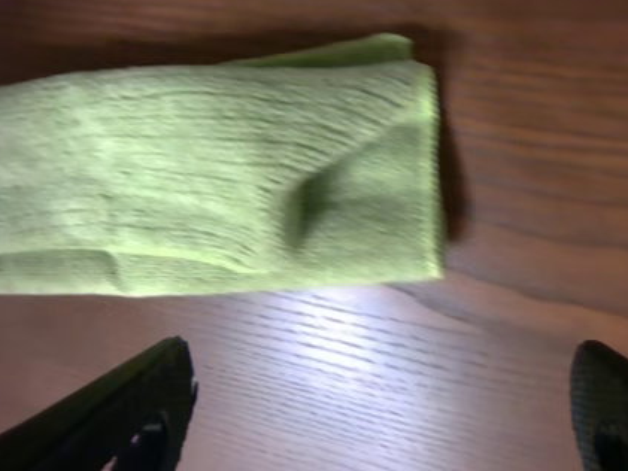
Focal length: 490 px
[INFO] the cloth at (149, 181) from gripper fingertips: 16 centimetres
